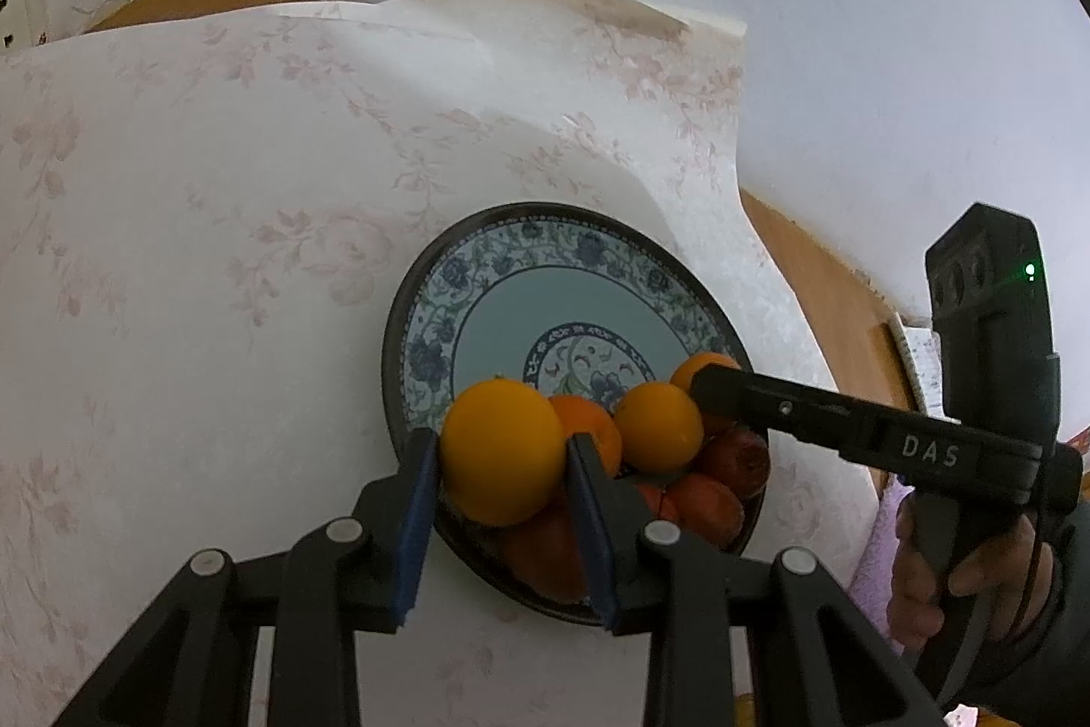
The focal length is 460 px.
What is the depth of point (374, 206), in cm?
19.5
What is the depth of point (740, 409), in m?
0.153
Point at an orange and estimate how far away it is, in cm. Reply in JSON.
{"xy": [503, 437], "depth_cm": 11.0}
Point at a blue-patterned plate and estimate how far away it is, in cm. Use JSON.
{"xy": [557, 298], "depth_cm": 20.1}
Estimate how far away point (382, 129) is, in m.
0.220
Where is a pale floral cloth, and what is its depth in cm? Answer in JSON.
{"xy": [206, 206], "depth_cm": 16.0}
